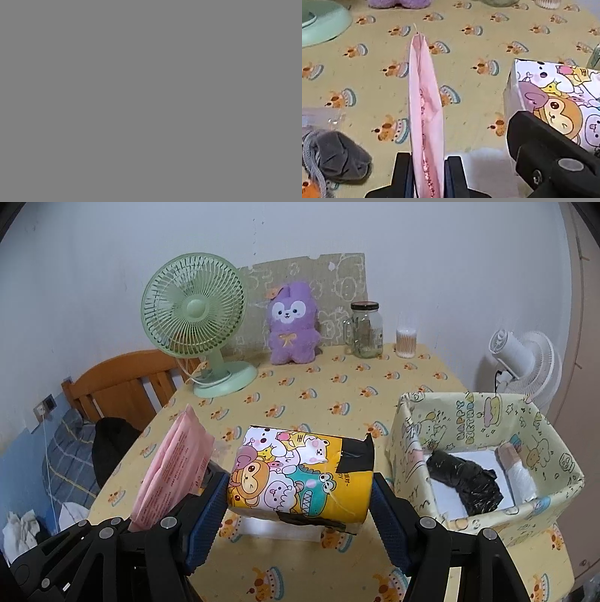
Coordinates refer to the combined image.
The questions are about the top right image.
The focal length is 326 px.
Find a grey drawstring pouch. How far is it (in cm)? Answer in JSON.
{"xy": [334, 156], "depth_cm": 23.5}
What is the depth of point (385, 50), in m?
0.466
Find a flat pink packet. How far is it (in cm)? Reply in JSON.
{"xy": [424, 111], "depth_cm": 10.9}
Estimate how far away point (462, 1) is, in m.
0.641
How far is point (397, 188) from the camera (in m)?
0.095
